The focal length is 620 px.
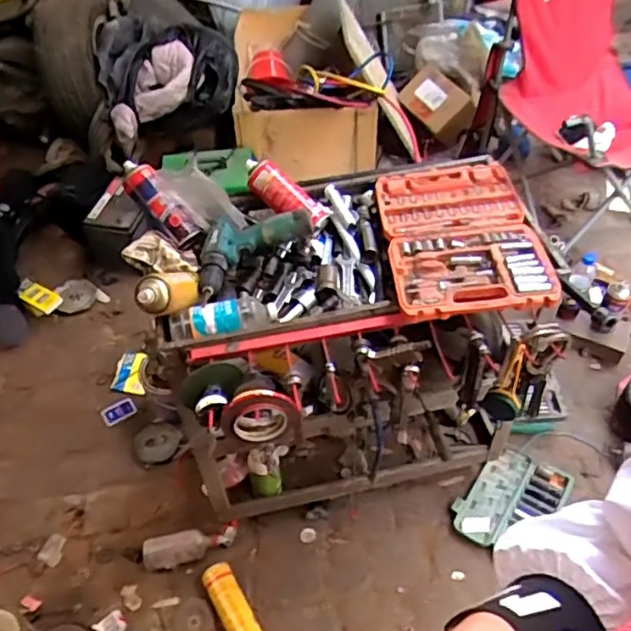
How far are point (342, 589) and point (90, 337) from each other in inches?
40.75

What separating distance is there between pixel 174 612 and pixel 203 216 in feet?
2.97

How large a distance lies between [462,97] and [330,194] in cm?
131.3

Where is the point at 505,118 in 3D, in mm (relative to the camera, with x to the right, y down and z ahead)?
(662, -689, 2175)

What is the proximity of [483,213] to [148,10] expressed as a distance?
154.9cm

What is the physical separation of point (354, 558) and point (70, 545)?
689 millimetres

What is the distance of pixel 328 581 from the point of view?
1.47 metres

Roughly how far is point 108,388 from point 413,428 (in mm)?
879

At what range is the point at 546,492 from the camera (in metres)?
1.54

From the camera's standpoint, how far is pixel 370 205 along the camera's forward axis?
3.914 ft

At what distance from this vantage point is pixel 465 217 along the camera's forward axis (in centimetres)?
110.0

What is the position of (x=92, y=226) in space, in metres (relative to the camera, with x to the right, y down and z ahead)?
(-0.705, -0.284, 1.972)

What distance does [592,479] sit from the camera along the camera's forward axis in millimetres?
1567

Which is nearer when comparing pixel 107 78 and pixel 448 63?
pixel 107 78

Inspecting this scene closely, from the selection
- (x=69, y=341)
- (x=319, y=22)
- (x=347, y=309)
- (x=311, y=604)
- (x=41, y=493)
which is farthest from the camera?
(x=319, y=22)

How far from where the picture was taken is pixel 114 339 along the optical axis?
1869 millimetres

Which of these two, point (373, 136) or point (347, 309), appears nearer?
point (347, 309)

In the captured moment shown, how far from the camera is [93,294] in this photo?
79.88 inches

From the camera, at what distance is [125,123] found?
2.00 m

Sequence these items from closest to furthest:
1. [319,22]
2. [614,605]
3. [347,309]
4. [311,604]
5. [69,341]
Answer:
[614,605] < [347,309] < [311,604] < [69,341] < [319,22]

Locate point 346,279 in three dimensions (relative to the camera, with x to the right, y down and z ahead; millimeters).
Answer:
(54, -63, 1093)

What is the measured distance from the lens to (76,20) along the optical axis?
2.01 m
